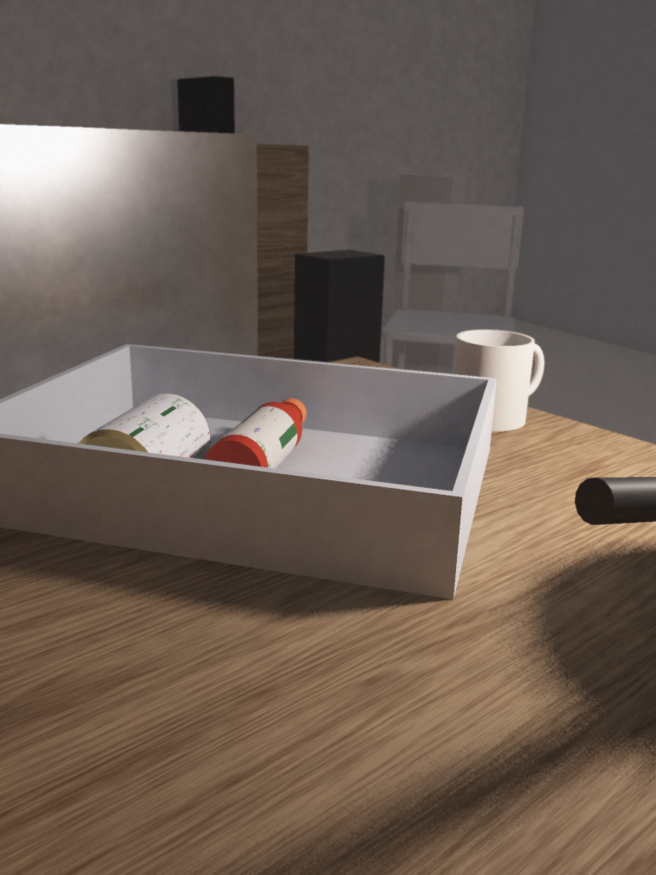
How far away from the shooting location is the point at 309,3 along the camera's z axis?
13.160 ft

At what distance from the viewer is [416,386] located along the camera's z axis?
806 millimetres

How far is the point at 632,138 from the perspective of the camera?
14.268ft

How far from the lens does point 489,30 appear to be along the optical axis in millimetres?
4632

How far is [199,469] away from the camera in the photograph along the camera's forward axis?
561 mm

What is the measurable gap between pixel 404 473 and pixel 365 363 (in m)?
0.413

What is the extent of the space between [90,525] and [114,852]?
0.295 metres

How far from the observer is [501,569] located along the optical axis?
582 mm

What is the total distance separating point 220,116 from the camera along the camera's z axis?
11.411 feet

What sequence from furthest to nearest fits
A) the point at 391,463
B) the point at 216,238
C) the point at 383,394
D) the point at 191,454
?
1. the point at 216,238
2. the point at 383,394
3. the point at 391,463
4. the point at 191,454

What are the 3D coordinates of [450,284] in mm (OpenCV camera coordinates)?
(512, -637, 3371)

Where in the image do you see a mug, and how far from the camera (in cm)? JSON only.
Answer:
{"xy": [502, 368], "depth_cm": 84.7}

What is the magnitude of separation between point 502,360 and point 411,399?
4.44 inches

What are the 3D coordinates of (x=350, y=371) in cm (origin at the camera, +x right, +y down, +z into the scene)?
(2.3, -6.7, 81.9)

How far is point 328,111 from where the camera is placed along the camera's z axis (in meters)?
4.241

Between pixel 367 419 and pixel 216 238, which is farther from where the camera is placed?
pixel 216 238

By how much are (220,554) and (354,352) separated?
1.833 metres

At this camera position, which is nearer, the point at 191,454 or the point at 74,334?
the point at 191,454
